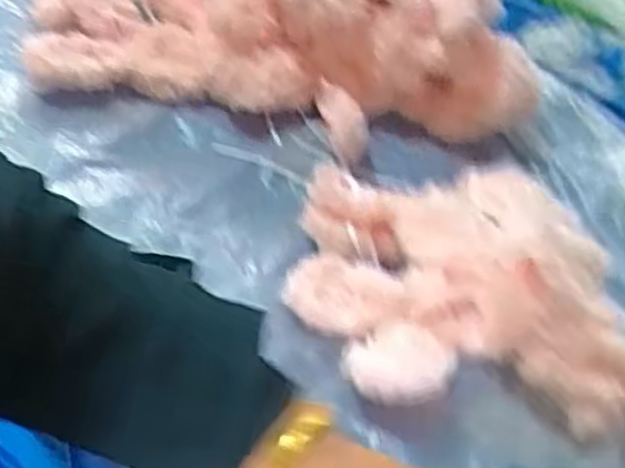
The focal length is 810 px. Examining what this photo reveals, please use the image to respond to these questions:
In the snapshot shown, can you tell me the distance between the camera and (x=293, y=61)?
2.404 ft

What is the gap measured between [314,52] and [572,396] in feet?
1.21

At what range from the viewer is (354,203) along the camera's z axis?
2.112 ft

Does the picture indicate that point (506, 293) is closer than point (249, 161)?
Yes

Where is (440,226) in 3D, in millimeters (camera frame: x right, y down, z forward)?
(92, -5, 611)

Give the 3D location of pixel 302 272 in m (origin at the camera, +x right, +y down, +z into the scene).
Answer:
(-0.008, 0.028, 0.597)

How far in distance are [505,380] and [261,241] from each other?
0.677 ft

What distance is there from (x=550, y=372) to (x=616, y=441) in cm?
6.0

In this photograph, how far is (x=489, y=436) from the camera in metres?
0.58

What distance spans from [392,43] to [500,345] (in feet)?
0.96

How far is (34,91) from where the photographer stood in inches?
27.29

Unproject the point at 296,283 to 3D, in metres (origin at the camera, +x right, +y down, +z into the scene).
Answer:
(-0.012, 0.036, 0.591)

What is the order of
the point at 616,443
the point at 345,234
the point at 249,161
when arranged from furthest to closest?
the point at 249,161, the point at 345,234, the point at 616,443

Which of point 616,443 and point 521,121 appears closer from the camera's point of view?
point 616,443

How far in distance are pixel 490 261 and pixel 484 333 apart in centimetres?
5.4

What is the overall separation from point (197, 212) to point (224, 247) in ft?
0.14

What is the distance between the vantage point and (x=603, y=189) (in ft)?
2.55

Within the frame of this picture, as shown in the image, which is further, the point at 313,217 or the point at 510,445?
the point at 313,217

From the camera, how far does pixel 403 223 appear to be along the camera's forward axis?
627 millimetres

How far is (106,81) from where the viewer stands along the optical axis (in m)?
0.70

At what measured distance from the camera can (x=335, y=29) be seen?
2.377ft

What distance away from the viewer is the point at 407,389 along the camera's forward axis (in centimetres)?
53.8

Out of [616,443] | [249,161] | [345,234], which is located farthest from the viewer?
[249,161]
